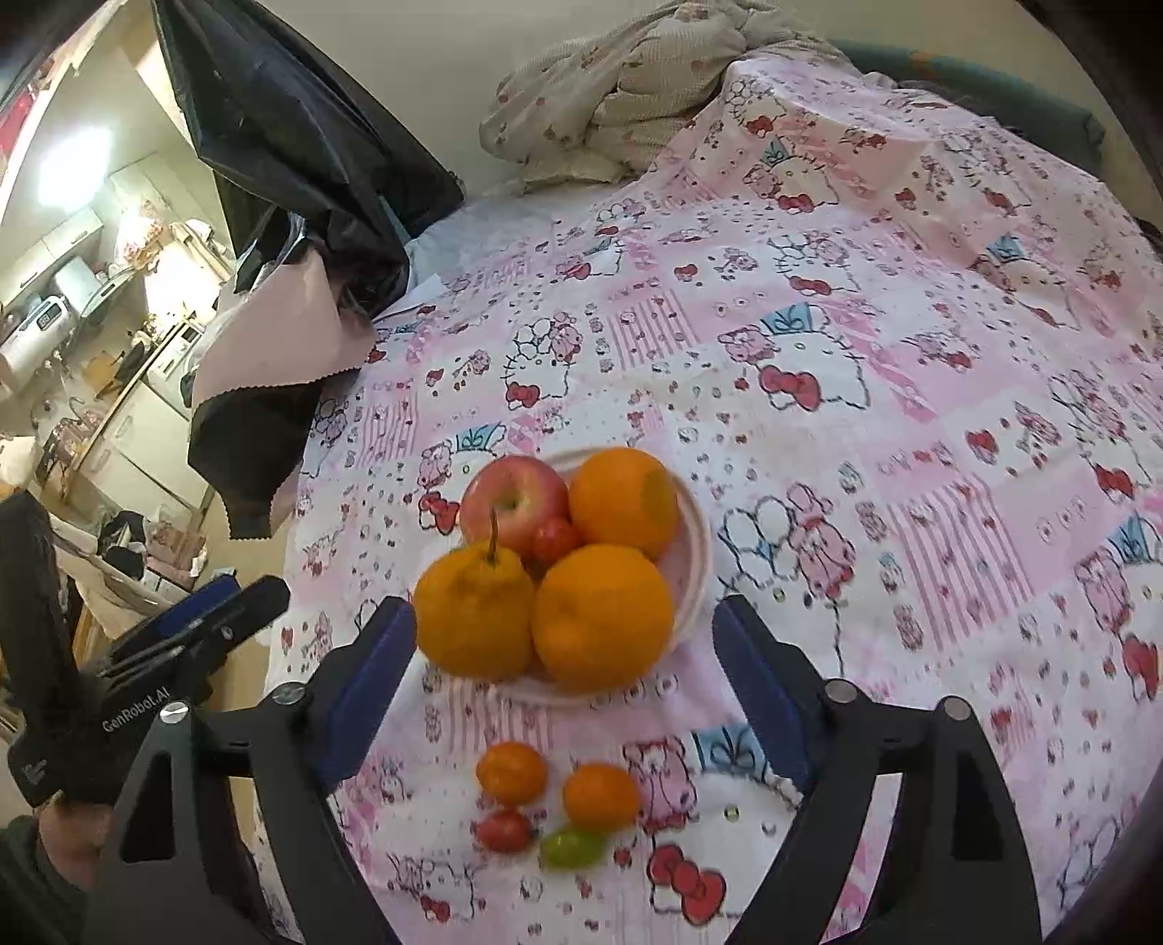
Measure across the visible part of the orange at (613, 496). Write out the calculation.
True size ≈ 7.3 cm
Endpoints: (569, 485), (678, 513)
Size in the image = √((678 - 569)² + (513 - 485)²) = 113 px
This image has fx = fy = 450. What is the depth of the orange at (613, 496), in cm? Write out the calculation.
Distance = focal length × true size / size in the image = 450 × 7.3 / 113 = 29.1 cm
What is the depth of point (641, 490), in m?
0.274
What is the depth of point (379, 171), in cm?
95.5
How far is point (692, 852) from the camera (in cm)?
18.2
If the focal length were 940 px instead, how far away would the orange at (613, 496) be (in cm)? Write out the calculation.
Distance = focal length × true size / size in the image = 940 × 7.3 / 113 = 60.7 cm
